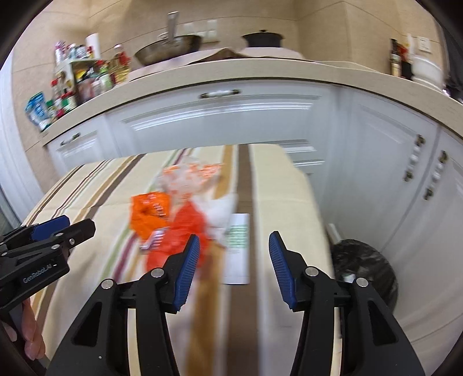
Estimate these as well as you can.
Input: I need the 3D location of the paper slip in the camera's coordinate frame (x right, y forward, z up). What is it in cm?
Output: (0.3, 17.8, -6.2)
